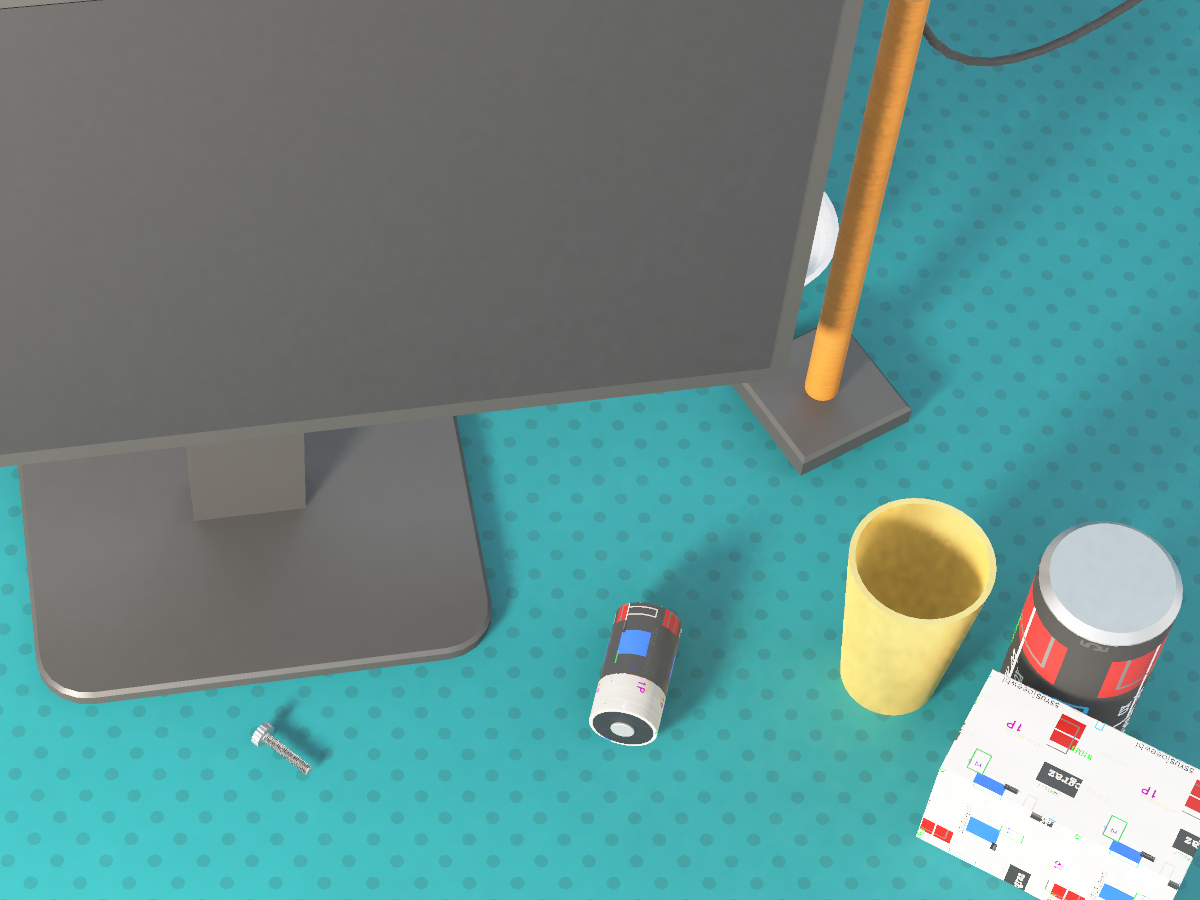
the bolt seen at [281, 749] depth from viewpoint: 141 centimetres.
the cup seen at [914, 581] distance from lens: 144 centimetres.
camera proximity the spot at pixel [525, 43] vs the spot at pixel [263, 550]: The spot at pixel [525, 43].
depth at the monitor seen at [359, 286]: 132 centimetres.
